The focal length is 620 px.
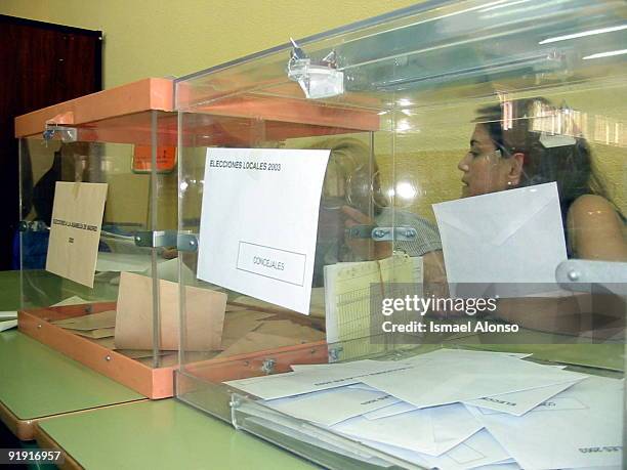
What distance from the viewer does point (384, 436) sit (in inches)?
18.0

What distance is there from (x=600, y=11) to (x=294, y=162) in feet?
0.90

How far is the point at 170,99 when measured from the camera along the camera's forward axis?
2.26 feet

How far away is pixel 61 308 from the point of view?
964 mm

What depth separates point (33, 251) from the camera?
1054 mm

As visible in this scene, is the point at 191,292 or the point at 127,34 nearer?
the point at 191,292

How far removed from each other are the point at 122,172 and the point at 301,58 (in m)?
0.36

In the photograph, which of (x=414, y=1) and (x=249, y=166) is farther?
(x=414, y=1)

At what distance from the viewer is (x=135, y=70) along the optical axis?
2266 millimetres

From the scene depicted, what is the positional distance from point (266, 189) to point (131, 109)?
232 mm

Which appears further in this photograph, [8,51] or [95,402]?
[8,51]

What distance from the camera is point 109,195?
81 centimetres

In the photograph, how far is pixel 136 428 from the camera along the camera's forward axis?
0.58m

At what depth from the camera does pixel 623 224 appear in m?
0.54

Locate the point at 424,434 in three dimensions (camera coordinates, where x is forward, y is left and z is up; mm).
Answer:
(460, -82, -148)

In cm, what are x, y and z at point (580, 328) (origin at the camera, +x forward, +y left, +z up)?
(62, -27, -9)

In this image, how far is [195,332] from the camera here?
2.33 feet

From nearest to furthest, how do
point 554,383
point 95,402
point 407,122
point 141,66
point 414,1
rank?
point 554,383 → point 95,402 → point 407,122 → point 414,1 → point 141,66

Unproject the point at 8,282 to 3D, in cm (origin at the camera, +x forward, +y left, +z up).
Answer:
(175, 86, -13)

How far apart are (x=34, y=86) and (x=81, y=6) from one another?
0.61 metres

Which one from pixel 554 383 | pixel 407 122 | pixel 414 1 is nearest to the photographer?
pixel 554 383

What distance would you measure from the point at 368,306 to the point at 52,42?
2135 millimetres

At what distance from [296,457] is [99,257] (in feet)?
1.42
